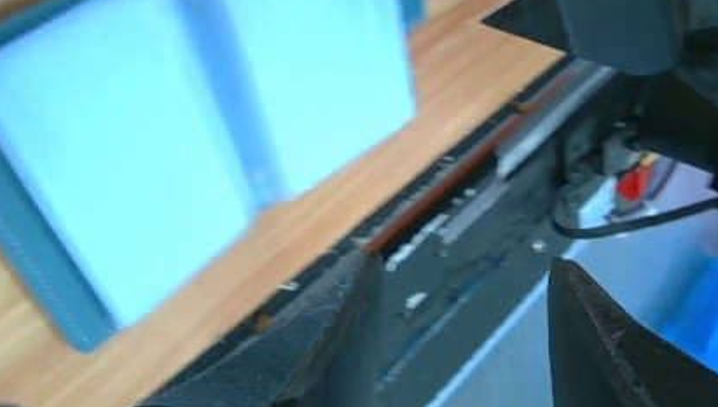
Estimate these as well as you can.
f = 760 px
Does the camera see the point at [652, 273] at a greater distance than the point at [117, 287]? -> Yes
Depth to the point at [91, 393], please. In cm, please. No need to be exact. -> 27 centimetres
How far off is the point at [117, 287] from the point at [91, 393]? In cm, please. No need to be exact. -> 5 centimetres
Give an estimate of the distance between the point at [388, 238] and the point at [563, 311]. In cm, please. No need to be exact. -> 24 centimetres
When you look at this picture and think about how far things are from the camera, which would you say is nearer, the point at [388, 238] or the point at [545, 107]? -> The point at [388, 238]
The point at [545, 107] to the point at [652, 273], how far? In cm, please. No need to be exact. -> 32 centimetres
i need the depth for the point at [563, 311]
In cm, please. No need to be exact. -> 11 centimetres
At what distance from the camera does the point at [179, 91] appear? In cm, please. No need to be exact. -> 23 centimetres
